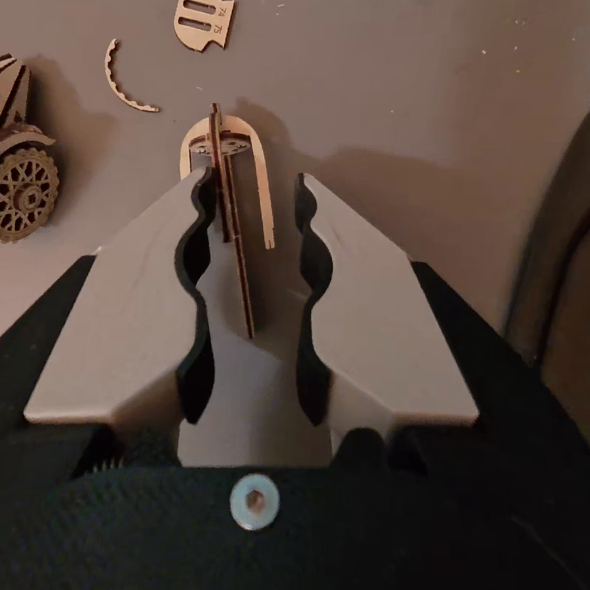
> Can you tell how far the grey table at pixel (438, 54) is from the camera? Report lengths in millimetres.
167 millimetres.
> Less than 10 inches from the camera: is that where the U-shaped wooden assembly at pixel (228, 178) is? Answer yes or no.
Yes.
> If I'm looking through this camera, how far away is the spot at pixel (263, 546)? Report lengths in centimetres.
5.3 centimetres.
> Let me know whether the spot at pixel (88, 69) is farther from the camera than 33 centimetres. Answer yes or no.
No.
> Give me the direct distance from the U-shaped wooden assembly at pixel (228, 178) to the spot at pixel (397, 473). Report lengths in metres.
0.121 metres.
